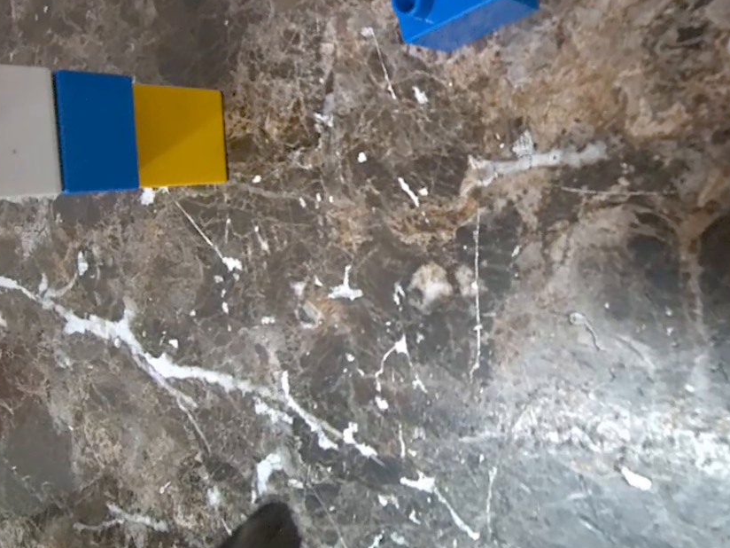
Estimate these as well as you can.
Between the point at 542,329 and the point at 326,237, how much farther out is the latter? 0.051 m
What's farther from the viewpoint: the point at 5,383 or the point at 585,118? The point at 5,383
Need depth of the point at 302,110 from the camera. 0.210 m
Report the depth value at the point at 167,207. 0.272 m
Estimate the distance from the camera to the point at 419,486. 0.203 m
what is distance between the point at 5,383 and the point at 585,118 0.360 m
Let me check the distance from the point at 542,329 to the point at 302,110. 0.107 m
Please give distance of the point at 167,207 from the point at 326,237. 0.089 m
